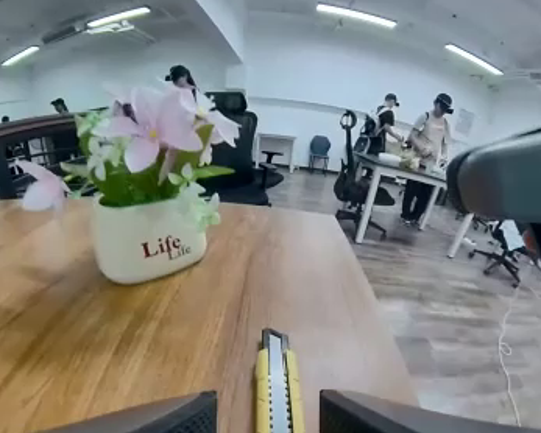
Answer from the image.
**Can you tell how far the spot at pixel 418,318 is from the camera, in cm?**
125 centimetres

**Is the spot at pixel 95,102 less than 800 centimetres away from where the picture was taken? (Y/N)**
Y

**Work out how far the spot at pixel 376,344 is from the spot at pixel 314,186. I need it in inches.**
164 inches

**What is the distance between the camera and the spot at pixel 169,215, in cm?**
23 centimetres

